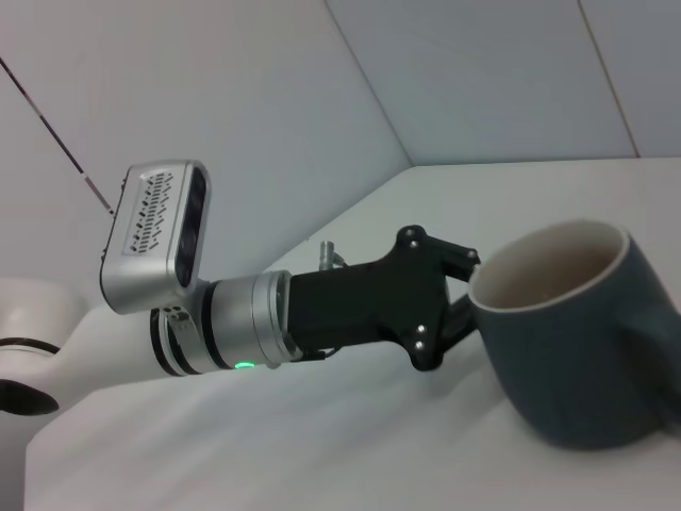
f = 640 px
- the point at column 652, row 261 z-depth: 0.440 m.
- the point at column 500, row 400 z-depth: 0.394 m.
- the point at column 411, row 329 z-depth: 0.365 m.
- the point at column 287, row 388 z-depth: 0.549 m.
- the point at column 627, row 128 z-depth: 0.579 m.
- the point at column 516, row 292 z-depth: 0.363 m.
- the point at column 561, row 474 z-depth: 0.322 m.
